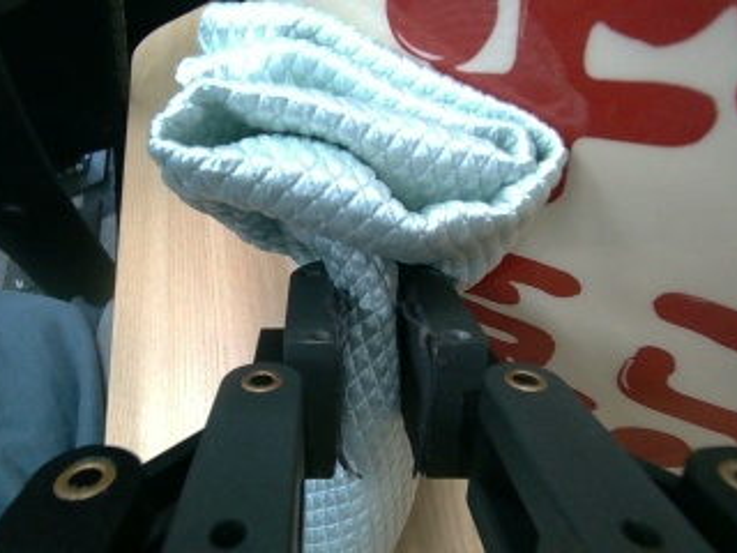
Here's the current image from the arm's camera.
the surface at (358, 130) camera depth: 7.6 cm
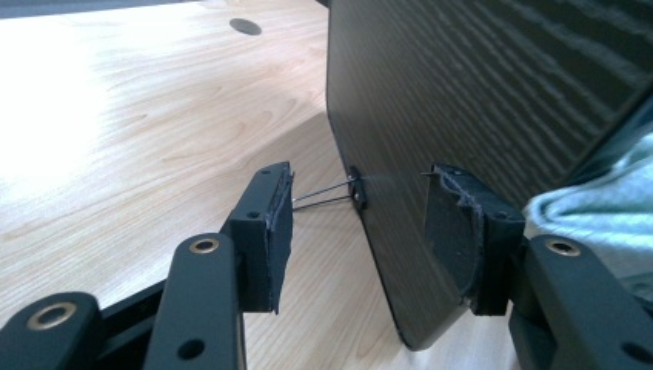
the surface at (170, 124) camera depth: 32.5 cm
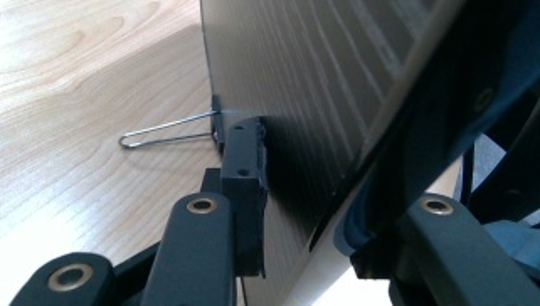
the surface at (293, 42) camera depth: 8.5 cm
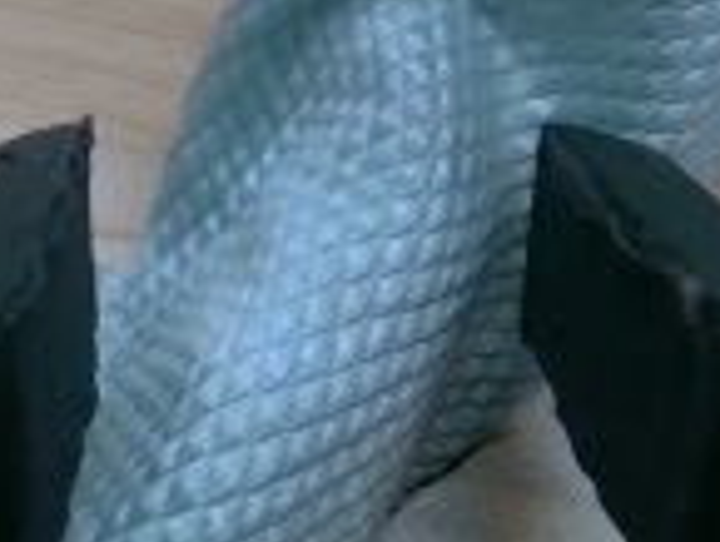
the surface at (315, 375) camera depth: 9.1 cm
